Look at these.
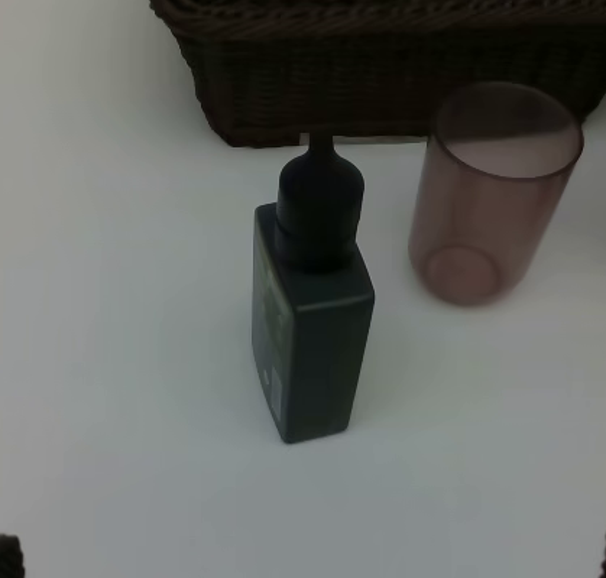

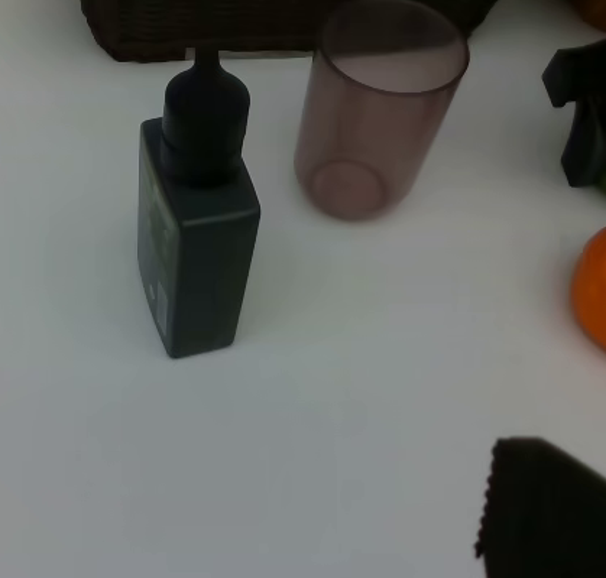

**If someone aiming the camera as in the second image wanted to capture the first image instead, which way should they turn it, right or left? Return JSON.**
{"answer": "left"}

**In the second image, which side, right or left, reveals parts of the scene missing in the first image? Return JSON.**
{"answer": "right"}

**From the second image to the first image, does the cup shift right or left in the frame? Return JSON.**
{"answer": "right"}

